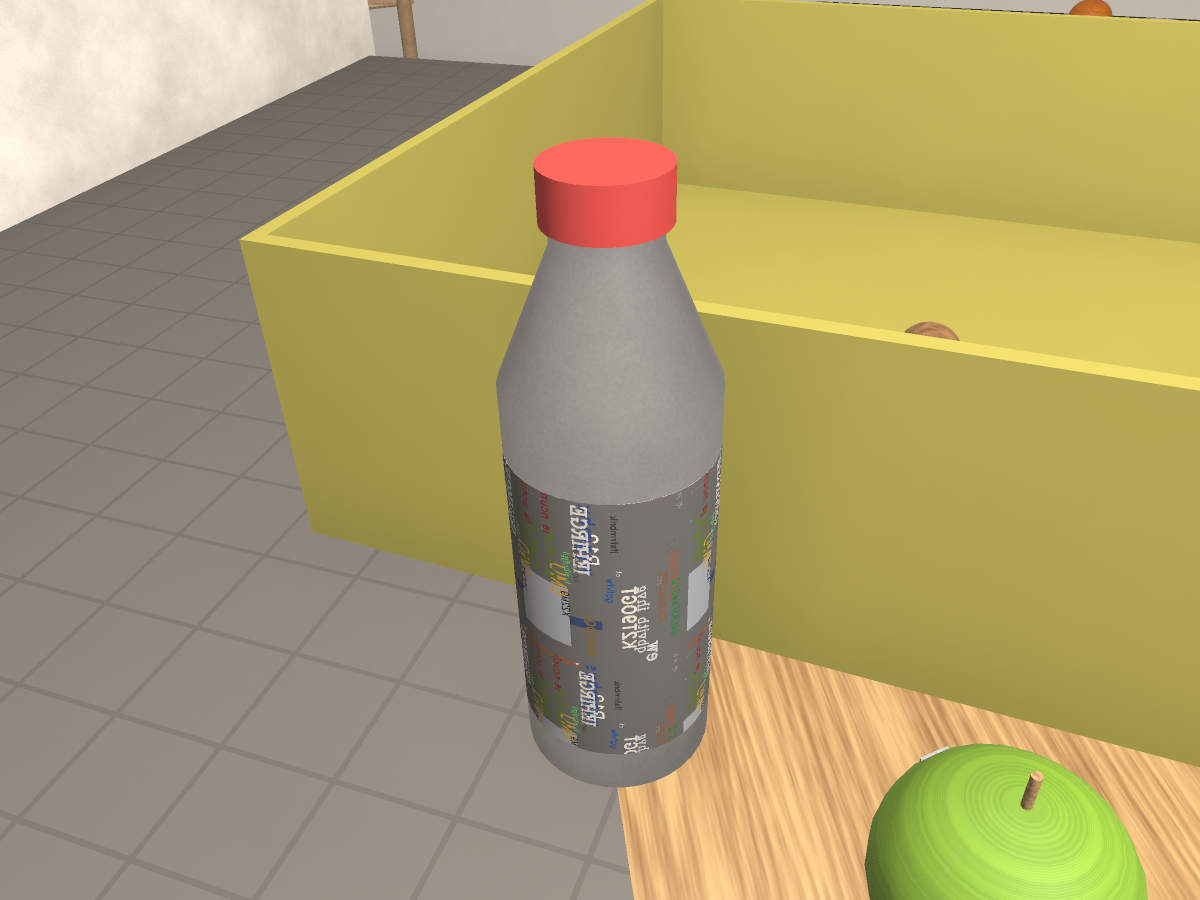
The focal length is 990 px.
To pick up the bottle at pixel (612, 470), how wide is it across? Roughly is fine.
~0.05 meters
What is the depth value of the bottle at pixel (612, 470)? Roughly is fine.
~0.22 meters
